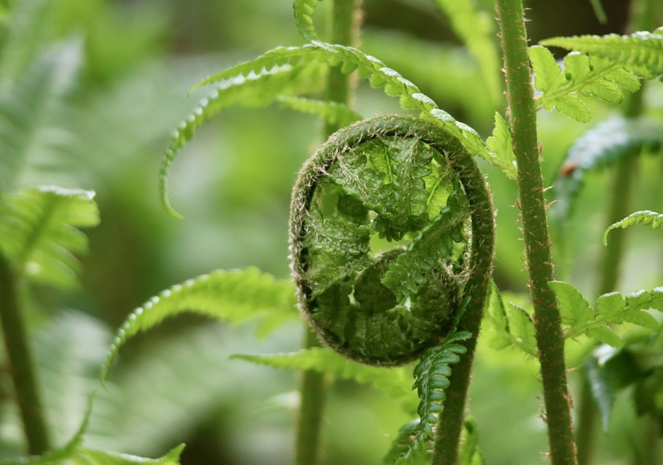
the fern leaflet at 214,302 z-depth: 242 millimetres
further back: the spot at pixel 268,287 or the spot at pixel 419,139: the spot at pixel 268,287
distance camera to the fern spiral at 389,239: 182 millimetres
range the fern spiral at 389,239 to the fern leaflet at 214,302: 70 millimetres
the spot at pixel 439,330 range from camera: 184 millimetres
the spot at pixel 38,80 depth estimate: 319 millimetres
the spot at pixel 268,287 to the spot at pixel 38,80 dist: 113 millimetres
